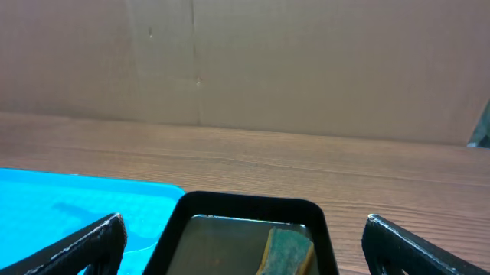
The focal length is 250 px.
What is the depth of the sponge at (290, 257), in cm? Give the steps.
Real size ≈ 4.8 cm
Edges: (265, 249), (309, 263)
Apparent size = √((309 - 265)² + (263 - 249)²) = 46 px
Distance = focal length × real size / apparent size = 250 × 4.8 / 46 = 26.1 cm
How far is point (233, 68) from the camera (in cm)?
57.7
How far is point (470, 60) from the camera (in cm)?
51.1
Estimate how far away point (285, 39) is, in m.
0.535
